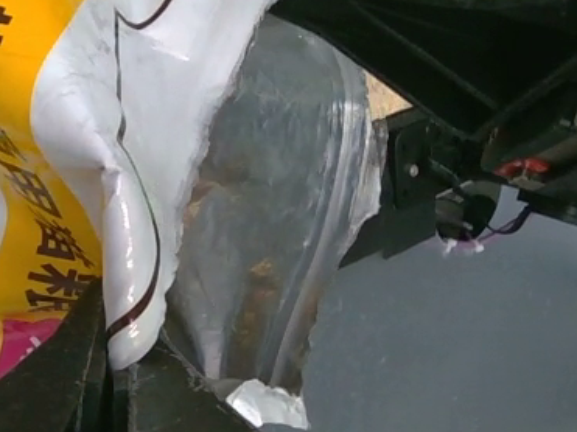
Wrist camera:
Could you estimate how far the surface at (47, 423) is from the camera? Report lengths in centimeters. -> 7.1cm or so.
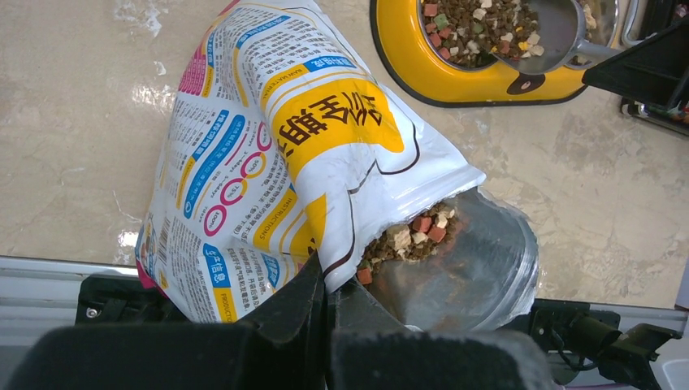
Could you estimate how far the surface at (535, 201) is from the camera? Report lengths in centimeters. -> 53.4cm or so.
